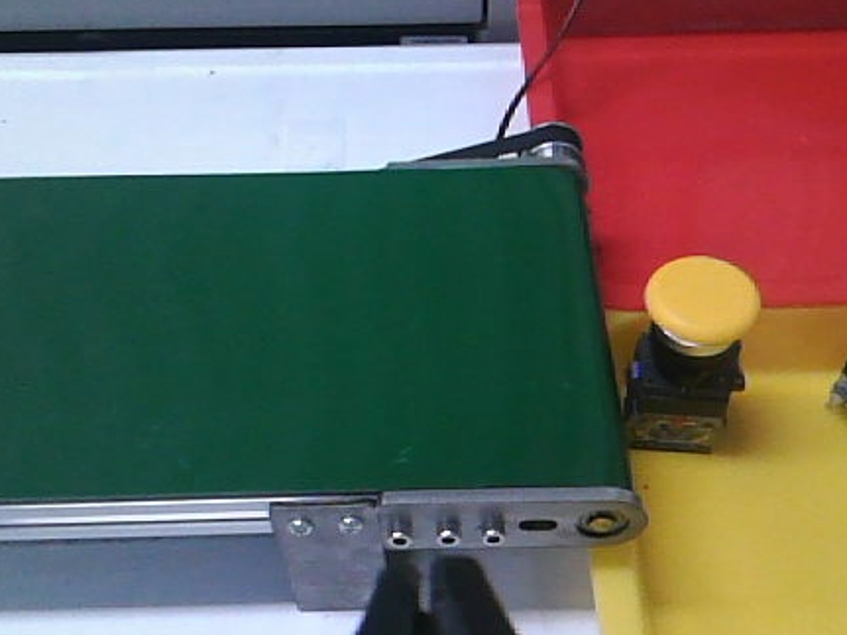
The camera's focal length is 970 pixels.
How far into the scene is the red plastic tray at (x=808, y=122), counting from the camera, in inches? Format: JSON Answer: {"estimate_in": 19.9}
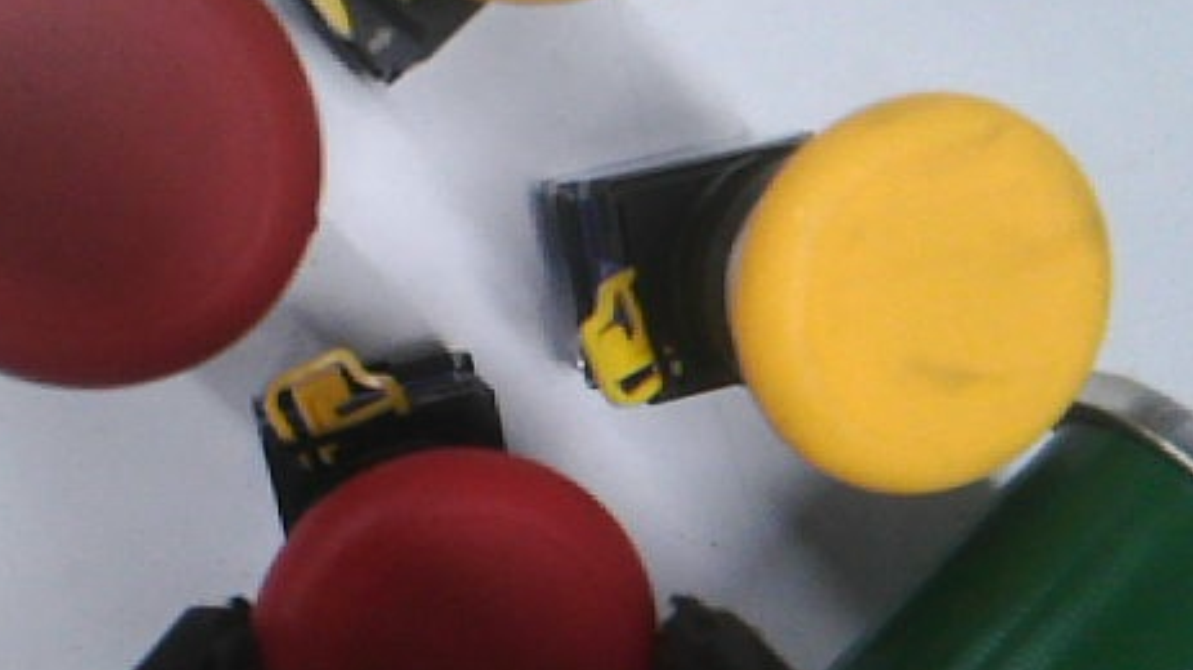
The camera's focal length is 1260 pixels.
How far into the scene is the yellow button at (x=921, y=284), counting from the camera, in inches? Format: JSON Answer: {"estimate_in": 4.7}
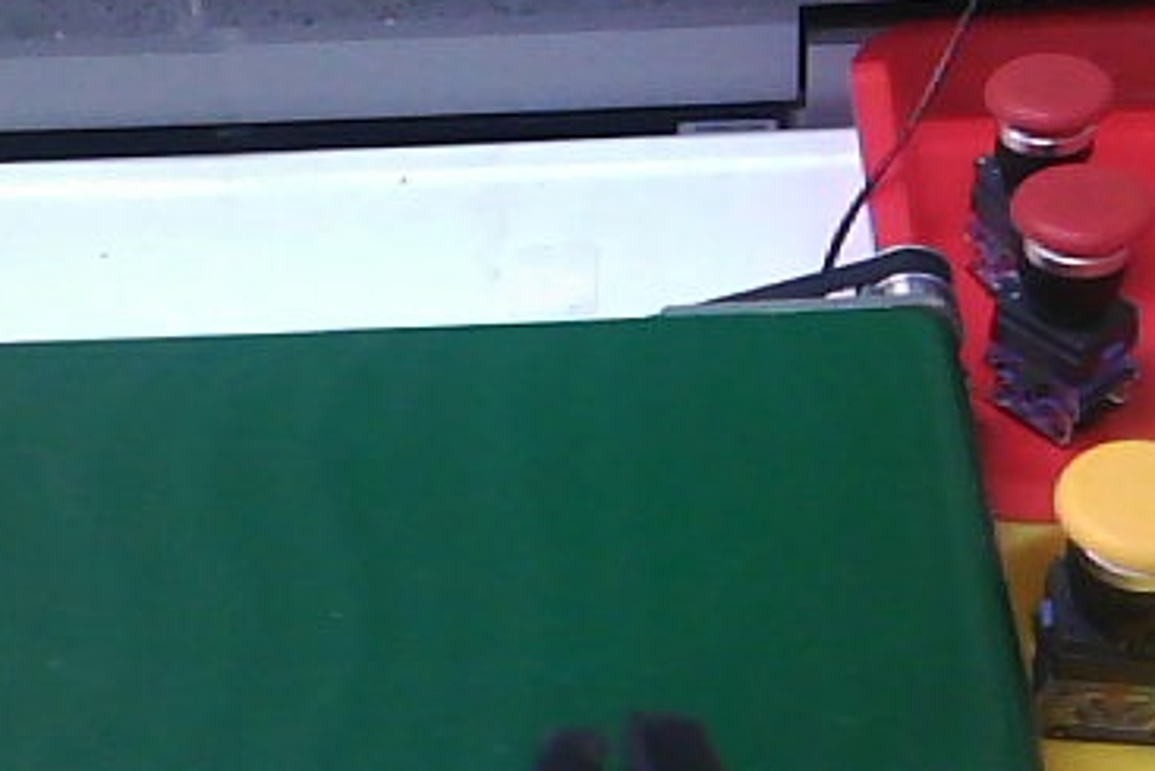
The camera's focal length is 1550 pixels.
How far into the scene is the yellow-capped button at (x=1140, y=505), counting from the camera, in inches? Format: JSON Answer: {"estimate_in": 13.4}
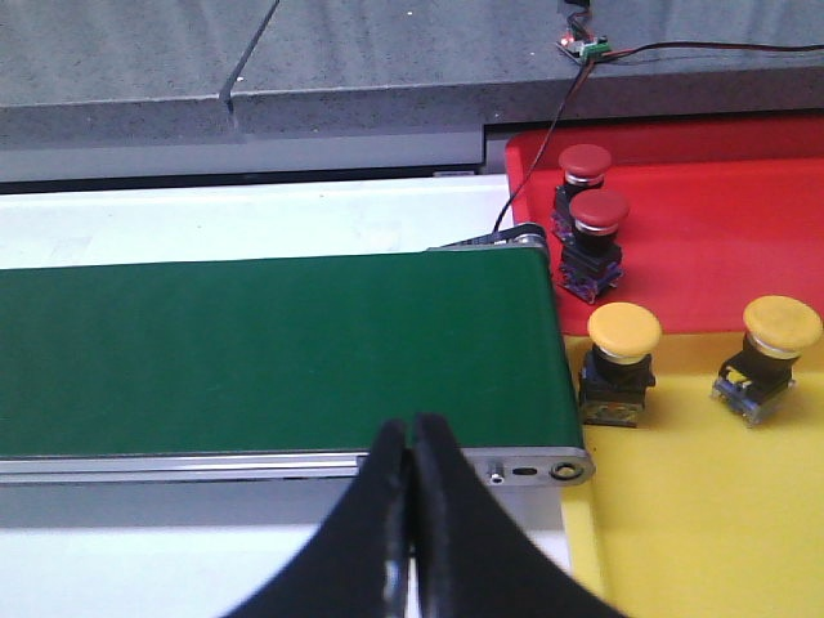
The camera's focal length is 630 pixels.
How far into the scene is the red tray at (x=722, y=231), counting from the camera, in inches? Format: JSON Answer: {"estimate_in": 19.8}
